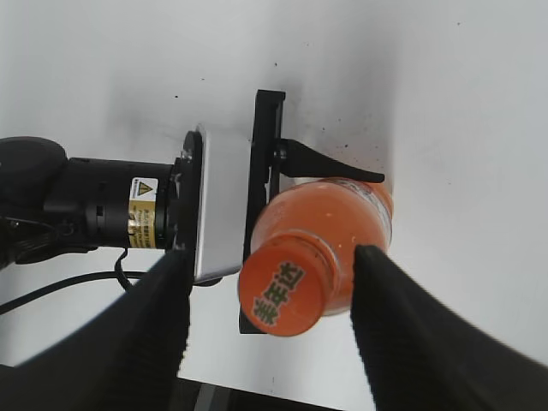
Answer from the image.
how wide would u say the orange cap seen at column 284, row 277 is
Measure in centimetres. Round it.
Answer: ~3 cm
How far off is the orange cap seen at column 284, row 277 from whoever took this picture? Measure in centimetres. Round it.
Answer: ~13 cm
